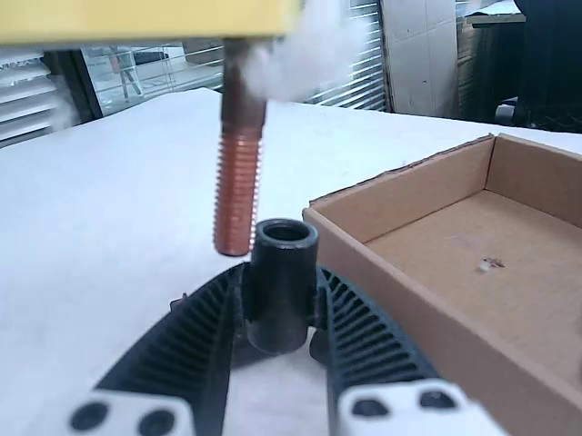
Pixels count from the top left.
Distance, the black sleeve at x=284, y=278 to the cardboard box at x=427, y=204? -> ~7.1 in
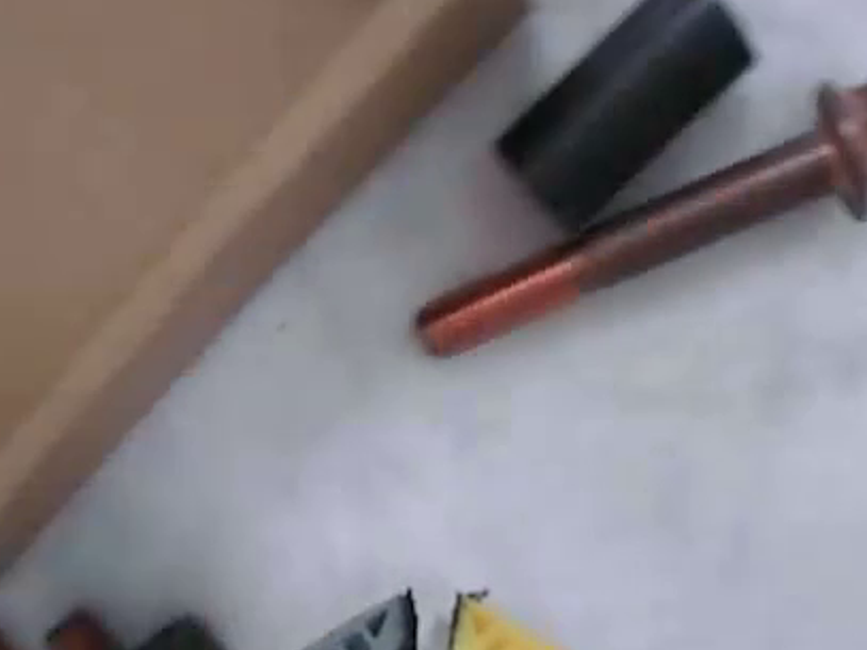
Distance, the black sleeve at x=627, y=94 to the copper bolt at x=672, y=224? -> ~0.8 in
